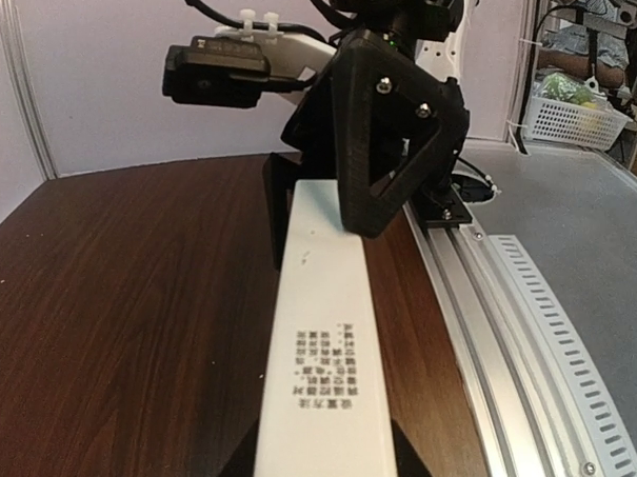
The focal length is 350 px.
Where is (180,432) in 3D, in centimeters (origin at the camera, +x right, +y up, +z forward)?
(-9.9, -13.7, 21.3)

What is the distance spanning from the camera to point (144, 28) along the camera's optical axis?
522 mm

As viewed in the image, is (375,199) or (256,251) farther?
(256,251)

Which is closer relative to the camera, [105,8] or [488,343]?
[488,343]

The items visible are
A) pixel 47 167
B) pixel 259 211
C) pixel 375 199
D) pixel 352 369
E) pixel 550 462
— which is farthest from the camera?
pixel 47 167

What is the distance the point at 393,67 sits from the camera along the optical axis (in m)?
0.138

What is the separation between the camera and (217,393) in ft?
0.791

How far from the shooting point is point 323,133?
0.644 feet

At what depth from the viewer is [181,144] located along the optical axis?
2.134 ft

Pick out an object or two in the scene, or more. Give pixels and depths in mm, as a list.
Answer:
- remote control (318, 389): 77 mm
- aluminium rail (523, 336): 267 mm

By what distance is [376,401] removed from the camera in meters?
0.073

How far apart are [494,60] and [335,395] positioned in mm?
693

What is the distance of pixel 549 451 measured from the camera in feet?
0.597

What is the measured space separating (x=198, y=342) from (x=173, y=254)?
140mm

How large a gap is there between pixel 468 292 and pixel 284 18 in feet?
1.701

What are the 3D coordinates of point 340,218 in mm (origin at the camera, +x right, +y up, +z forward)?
(9, 8, 144)

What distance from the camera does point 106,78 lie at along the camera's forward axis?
22.32 inches

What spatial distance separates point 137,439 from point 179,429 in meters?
0.034
